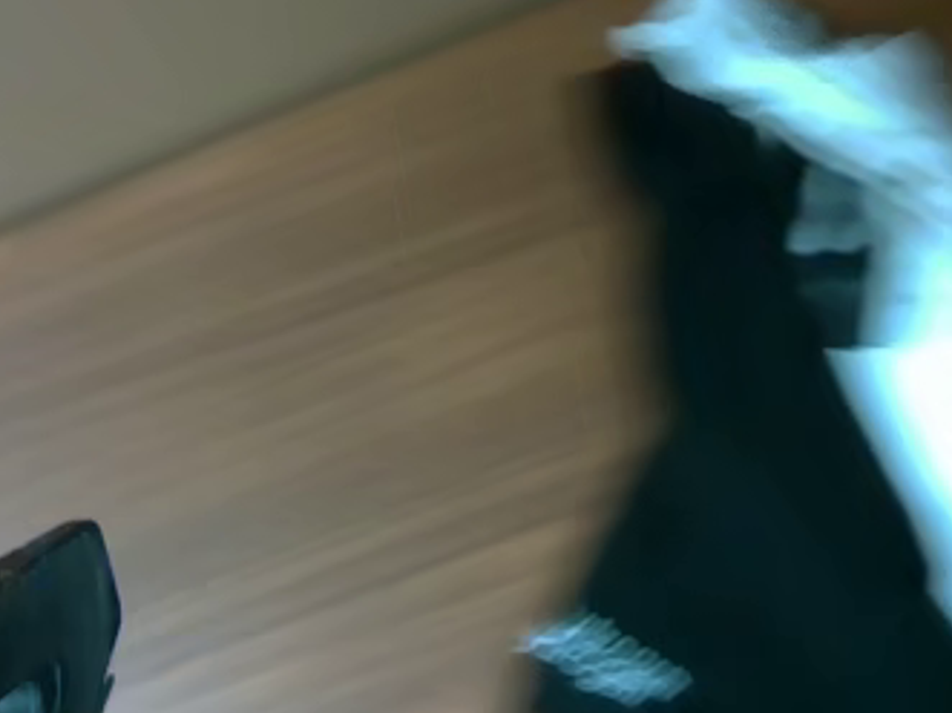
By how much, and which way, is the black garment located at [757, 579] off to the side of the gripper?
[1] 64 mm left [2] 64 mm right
2
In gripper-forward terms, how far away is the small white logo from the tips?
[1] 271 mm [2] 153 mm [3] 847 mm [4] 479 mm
2
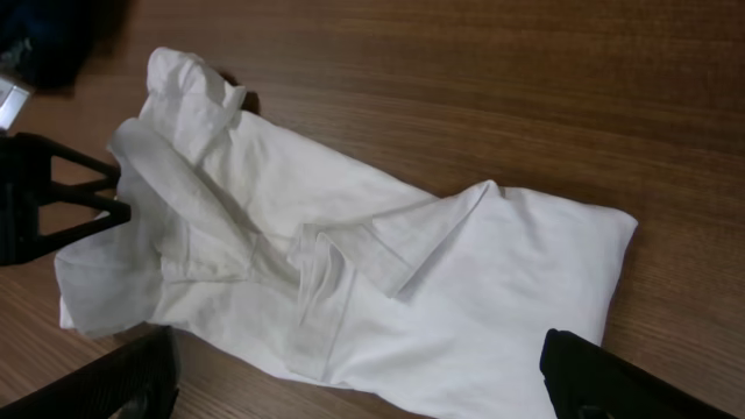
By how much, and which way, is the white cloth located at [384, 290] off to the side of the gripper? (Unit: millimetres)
10 mm right.
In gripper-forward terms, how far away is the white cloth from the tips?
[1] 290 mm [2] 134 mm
2
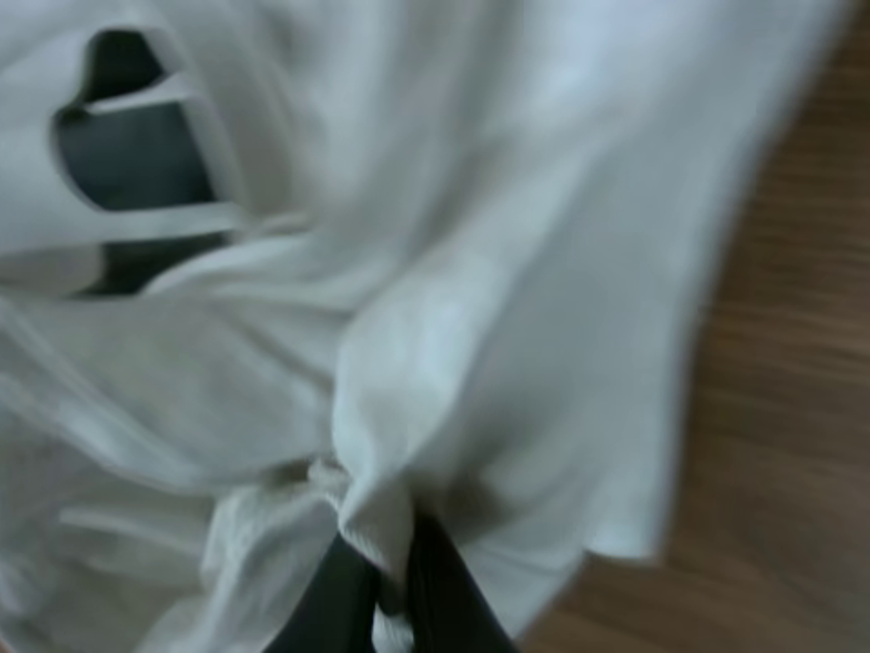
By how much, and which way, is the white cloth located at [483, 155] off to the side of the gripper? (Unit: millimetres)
18 mm right.
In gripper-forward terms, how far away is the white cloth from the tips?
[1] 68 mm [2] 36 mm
1
